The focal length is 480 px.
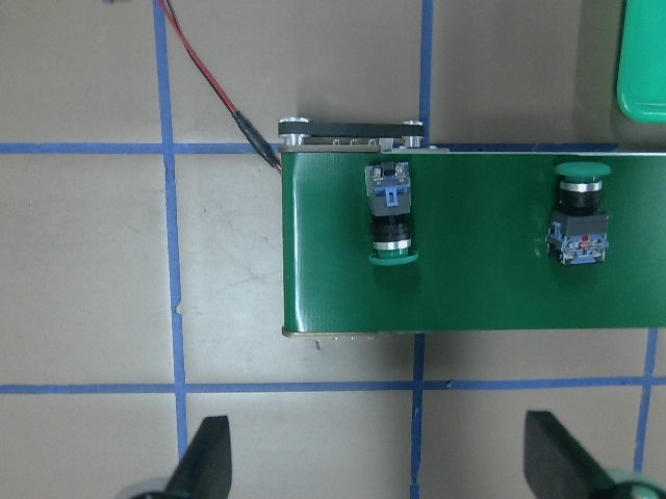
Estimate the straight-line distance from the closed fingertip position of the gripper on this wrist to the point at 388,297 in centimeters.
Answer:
24.4

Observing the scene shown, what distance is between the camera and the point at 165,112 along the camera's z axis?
1.451 feet

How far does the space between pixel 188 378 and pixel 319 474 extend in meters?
0.170

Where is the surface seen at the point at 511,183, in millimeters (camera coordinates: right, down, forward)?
(142, -55, 390)

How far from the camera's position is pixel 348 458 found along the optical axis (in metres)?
0.504

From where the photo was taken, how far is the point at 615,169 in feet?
1.286

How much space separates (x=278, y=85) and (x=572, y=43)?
27.3 centimetres

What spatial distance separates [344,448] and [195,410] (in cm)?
15.9

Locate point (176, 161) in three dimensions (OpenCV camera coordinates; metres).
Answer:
(-0.148, -0.084, 0.450)

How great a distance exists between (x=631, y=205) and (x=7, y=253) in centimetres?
56.2

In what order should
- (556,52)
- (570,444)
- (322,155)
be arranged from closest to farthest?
(570,444) → (322,155) → (556,52)

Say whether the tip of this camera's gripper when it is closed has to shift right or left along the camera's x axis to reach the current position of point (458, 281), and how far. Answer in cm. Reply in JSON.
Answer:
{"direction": "right", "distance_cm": 8.9}

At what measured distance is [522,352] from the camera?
490 millimetres

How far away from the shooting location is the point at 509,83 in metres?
0.446

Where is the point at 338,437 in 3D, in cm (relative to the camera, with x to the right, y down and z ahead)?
(0.3, 19.2, 49.9)

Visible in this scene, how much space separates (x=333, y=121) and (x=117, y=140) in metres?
0.201

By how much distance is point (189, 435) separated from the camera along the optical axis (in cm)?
49.5

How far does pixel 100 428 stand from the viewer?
49.1 centimetres

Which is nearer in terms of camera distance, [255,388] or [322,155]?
[322,155]

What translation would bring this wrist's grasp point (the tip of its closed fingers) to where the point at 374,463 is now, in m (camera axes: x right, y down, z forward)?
(0.028, 0.165, 0.345)

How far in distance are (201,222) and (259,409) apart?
0.648 ft

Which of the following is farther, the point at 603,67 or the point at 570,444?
the point at 603,67

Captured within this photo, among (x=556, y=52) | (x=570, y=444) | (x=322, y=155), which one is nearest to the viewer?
(x=570, y=444)

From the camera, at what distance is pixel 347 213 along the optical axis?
390 millimetres

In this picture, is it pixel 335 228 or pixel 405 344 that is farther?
pixel 405 344

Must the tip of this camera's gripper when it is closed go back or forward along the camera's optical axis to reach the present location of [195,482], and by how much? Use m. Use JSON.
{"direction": "back", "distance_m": 0.049}

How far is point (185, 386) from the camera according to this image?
486mm
